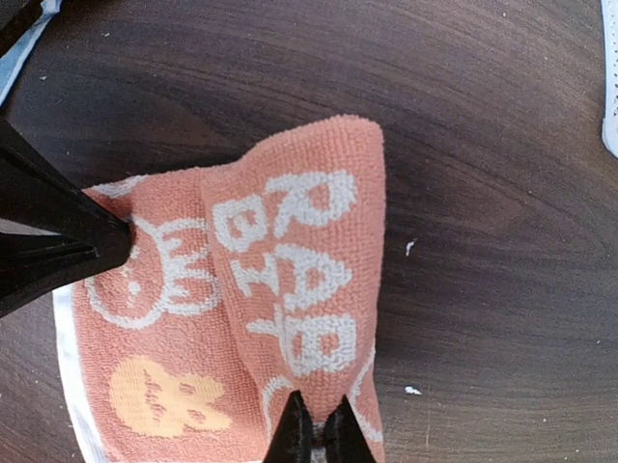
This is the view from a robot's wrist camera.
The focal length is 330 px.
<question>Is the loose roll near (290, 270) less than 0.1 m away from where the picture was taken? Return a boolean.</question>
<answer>true</answer>
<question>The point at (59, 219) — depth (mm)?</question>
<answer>85 mm</answer>
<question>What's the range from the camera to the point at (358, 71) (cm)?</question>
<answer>14.2 cm</answer>
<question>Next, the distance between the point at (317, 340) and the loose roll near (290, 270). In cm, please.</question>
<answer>1.8 cm</answer>
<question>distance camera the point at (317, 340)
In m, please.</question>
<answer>0.075 m</answer>
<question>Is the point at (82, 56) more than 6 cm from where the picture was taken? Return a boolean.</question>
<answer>true</answer>
